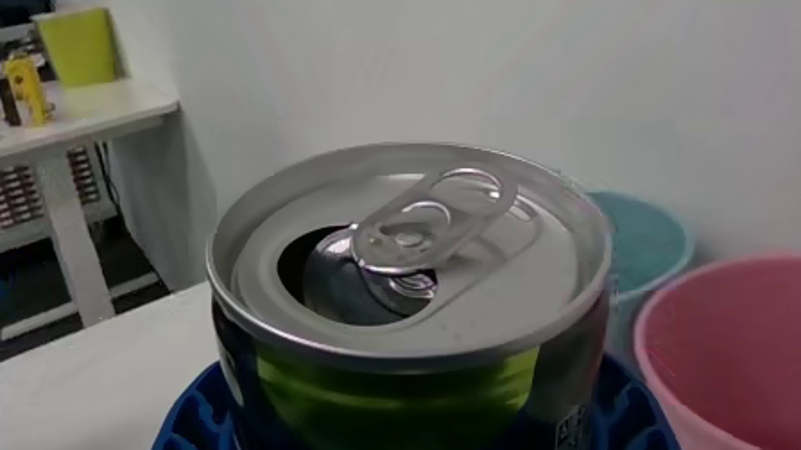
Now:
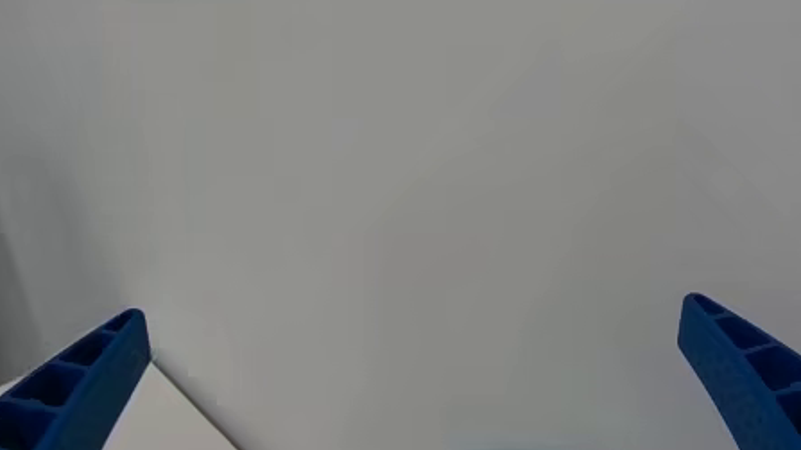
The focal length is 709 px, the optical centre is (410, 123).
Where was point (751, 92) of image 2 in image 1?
out of view
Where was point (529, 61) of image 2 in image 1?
out of view
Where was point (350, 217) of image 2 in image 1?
[470, 96]
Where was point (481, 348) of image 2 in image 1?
[546, 153]
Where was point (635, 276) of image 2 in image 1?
[610, 83]
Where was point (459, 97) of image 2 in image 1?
[521, 8]
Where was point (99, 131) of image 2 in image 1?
[302, 88]
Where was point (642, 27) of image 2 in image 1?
out of view
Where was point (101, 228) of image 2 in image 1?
[304, 159]
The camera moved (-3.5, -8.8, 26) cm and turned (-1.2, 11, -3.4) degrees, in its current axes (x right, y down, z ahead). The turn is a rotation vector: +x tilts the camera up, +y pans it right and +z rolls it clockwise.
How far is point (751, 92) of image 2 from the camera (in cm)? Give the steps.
Same point in image 1: out of view, so can't triangulate
Depth ≈ 20.8 cm
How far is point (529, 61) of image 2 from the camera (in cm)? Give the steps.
Same point in image 1: out of view, so can't triangulate
Depth ≈ 26.6 cm
